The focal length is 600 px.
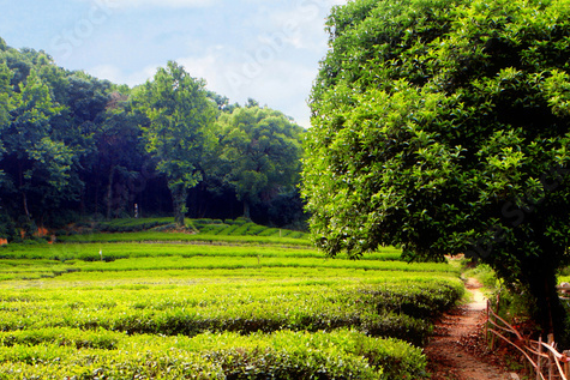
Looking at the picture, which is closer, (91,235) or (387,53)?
(387,53)

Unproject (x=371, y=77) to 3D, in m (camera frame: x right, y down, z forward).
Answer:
(1.95, -2.47, 13.66)

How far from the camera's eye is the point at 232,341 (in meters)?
8.99

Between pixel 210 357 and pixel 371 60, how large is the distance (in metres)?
8.57

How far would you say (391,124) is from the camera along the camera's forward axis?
37.3 feet

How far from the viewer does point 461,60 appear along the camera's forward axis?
1232 centimetres

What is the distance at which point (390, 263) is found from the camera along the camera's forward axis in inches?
1445

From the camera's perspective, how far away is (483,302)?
1103 inches

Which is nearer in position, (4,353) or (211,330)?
(4,353)

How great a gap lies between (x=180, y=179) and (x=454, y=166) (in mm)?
49301

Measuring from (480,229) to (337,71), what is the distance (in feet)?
22.3

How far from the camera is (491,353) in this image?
14.7m

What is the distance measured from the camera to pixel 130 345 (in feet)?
29.3

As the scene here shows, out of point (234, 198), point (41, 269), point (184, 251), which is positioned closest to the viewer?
point (41, 269)

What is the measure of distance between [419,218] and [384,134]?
5.68 feet

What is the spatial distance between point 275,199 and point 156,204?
12.7 m

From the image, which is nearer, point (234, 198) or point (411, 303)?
point (411, 303)

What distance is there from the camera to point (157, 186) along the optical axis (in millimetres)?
67138

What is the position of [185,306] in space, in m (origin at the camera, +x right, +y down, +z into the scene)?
(-2.07, 2.48, 12.95)

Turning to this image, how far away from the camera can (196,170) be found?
61.5 metres

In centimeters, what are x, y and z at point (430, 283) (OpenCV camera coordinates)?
(534, 342, 2155)

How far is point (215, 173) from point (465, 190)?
54.4 meters

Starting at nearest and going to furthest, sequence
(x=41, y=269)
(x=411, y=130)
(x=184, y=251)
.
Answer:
1. (x=411, y=130)
2. (x=41, y=269)
3. (x=184, y=251)
